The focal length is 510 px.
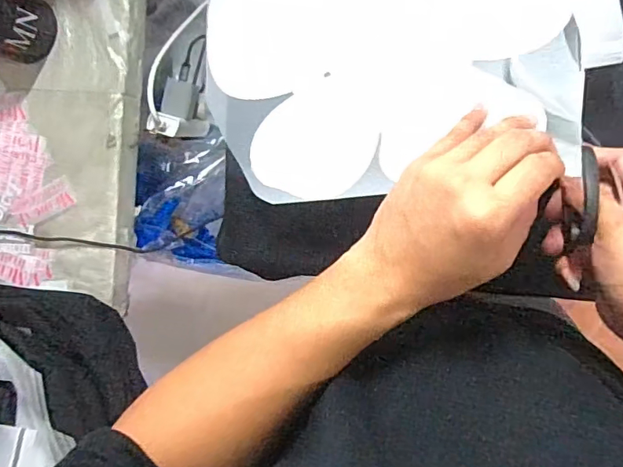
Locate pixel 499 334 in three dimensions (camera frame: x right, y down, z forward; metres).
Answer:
(0.131, 0.070, 0.354)

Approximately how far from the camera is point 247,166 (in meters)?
0.43

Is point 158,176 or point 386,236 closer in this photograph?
point 386,236

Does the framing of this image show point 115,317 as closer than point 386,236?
No

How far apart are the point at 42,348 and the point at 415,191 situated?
42.0cm

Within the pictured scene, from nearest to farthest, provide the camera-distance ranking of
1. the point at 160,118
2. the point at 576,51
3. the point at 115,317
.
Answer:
1. the point at 576,51
2. the point at 115,317
3. the point at 160,118

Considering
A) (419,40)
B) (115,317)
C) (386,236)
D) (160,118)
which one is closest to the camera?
(386,236)

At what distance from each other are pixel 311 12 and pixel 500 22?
0.483 feet

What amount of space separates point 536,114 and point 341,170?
0.14 m

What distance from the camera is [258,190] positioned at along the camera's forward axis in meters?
0.41

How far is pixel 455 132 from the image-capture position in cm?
33.4

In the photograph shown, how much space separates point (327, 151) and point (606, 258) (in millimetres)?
208

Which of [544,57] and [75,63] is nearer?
[544,57]

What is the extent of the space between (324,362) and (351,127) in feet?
0.60

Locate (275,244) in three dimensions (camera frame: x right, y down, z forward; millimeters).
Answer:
(-32, 9, 464)

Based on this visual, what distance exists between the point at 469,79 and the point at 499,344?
0.636 ft

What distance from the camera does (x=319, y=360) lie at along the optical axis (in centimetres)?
32.0

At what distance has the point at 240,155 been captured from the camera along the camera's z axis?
1.402ft

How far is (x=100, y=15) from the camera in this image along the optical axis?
57.8 cm

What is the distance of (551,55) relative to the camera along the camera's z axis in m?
0.36

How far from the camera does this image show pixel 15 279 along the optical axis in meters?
0.64

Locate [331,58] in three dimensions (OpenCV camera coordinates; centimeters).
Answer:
(1.7, -14.3, 40.8)

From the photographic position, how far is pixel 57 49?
596 mm
